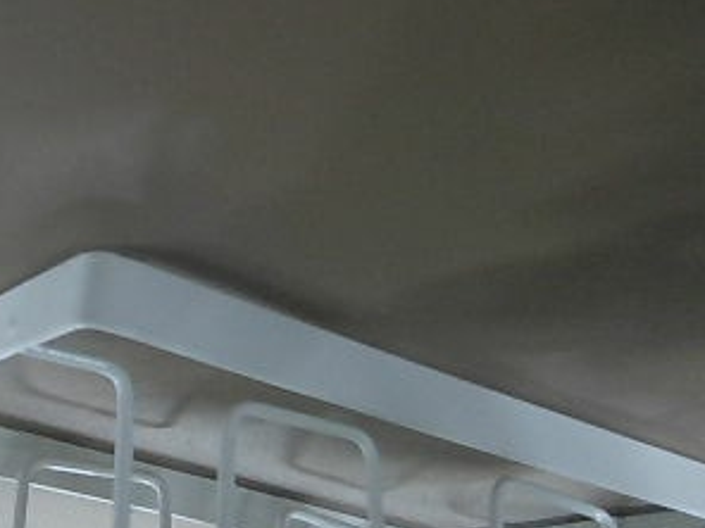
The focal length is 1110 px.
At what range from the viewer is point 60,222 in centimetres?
18.6

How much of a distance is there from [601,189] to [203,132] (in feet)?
0.195

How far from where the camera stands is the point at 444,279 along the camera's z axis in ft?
0.665

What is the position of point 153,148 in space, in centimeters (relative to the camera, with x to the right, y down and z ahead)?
(-2.9, -1.7, 16.2)

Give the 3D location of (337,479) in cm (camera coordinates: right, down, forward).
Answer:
(-0.5, 6.6, 34.1)

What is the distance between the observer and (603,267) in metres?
0.195

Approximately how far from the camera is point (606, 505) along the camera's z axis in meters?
0.352

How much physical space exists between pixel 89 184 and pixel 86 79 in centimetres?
3.0

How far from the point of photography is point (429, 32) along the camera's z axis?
136 mm

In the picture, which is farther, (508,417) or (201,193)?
(508,417)

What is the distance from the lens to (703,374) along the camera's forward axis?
0.243 m

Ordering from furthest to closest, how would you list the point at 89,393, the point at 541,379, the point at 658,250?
the point at 89,393 → the point at 541,379 → the point at 658,250

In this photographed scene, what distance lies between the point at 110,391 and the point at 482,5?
0.172m

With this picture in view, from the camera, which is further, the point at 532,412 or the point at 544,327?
the point at 532,412

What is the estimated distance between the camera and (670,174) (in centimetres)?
16.6

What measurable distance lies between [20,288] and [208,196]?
0.182ft

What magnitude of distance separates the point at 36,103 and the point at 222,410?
0.145m

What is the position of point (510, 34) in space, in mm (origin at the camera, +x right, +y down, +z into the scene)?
(19, -27, 136)

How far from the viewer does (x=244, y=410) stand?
23.7 cm

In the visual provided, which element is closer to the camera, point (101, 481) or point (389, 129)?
point (389, 129)

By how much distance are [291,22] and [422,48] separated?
17 millimetres

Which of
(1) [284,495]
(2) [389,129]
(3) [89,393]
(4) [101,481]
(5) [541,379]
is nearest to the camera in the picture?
(2) [389,129]

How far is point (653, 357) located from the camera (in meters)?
0.235
